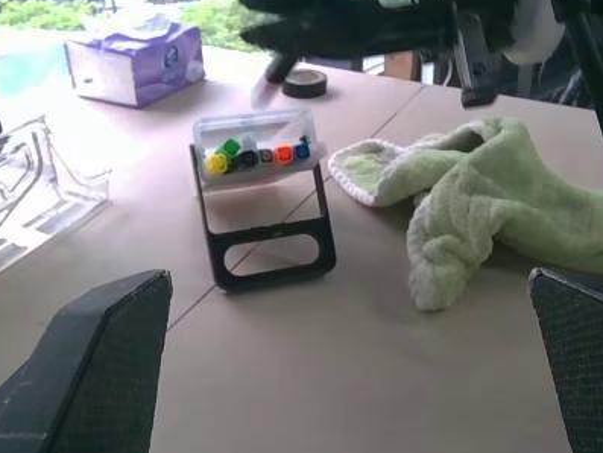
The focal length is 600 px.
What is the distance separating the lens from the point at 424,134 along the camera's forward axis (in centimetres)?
54.6

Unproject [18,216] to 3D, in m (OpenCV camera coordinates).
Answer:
(-0.187, -0.006, 0.397)

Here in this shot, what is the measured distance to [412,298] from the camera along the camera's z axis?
14.10 inches

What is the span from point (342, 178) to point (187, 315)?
17.8cm

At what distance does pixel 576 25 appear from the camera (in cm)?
21.3

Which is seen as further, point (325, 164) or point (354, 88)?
point (354, 88)

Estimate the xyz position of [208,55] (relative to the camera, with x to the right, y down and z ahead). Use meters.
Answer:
(-0.112, -0.206, 0.738)

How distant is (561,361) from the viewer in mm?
93

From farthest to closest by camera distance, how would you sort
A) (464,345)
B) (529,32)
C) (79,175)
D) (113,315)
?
1. (79,175)
2. (464,345)
3. (529,32)
4. (113,315)

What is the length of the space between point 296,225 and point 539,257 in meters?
0.15

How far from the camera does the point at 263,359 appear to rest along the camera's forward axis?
31.4cm

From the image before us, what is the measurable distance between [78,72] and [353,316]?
427mm

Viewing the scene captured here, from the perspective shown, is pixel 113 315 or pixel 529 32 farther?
pixel 529 32

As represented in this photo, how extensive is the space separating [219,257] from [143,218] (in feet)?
0.34

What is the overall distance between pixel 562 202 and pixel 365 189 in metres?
0.14

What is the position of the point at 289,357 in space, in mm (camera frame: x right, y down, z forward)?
(-7, 70, 315)

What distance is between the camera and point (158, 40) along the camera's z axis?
603 mm

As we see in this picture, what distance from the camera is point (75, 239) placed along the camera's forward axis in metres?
0.41

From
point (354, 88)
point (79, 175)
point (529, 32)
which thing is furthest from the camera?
point (354, 88)

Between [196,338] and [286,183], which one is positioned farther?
[286,183]

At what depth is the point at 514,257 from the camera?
0.39 m

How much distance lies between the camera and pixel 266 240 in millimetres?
391

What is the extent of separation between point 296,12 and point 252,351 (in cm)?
17.2
